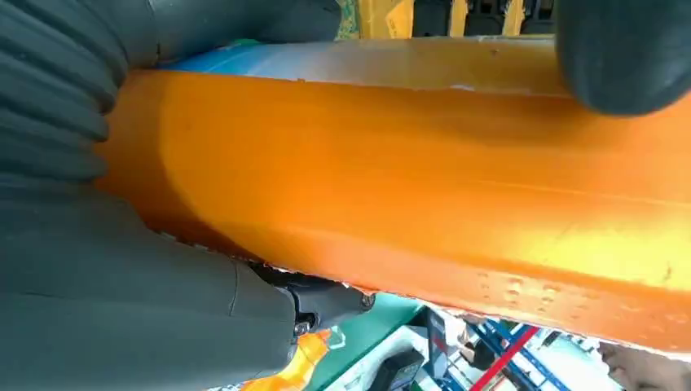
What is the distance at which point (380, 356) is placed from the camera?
0.651 m

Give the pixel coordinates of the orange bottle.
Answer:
(424, 180)
